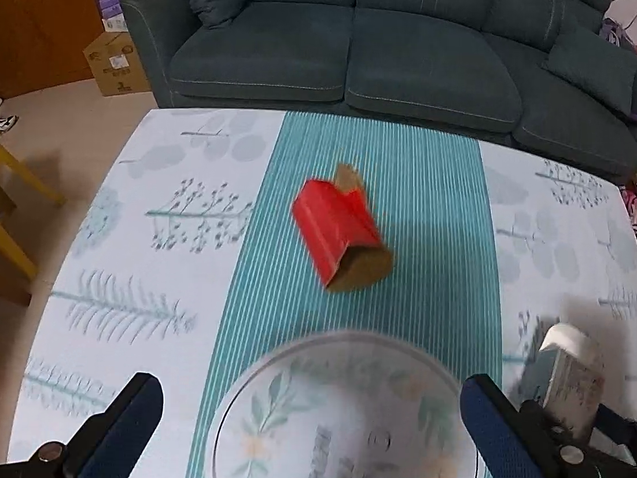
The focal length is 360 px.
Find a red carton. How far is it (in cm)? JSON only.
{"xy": [338, 232], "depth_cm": 23.9}
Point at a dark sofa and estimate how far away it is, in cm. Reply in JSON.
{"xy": [396, 24], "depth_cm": 105.1}
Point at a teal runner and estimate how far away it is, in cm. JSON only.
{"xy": [379, 157], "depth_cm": 34.0}
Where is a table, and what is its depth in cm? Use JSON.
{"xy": [124, 256], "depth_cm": 29.1}
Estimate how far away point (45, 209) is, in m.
1.139
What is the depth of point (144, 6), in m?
0.769
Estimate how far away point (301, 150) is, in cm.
34.5
